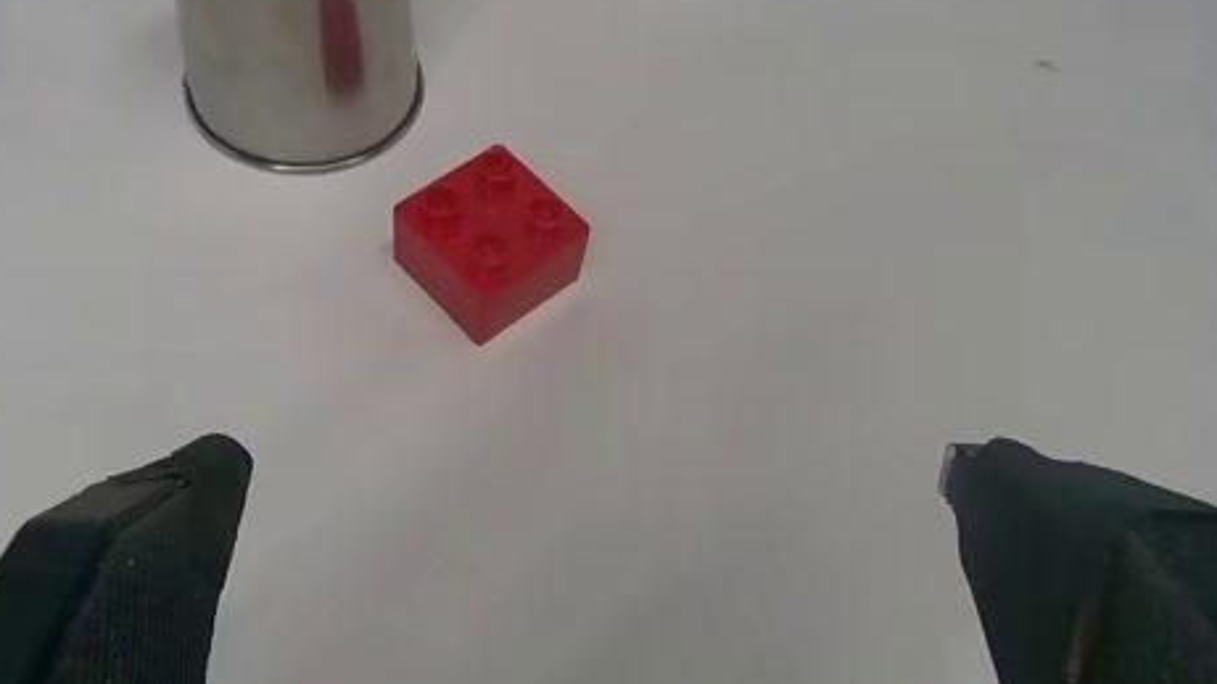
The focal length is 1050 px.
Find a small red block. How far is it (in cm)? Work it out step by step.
Location: (487, 236)
Edge pixels: (444, 174), (535, 304)
Size in pixels = √((535 − 444)² + (304 − 174)²) = 159 px
Physical size ≈ 3.5 cm
Distance from the camera = focal length × physical size ÷ size in pixels = 1050 × 3.5 ÷ 159 = 23.1 cm
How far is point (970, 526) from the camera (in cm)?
9.5
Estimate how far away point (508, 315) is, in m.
0.234
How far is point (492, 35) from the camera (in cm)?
28.2
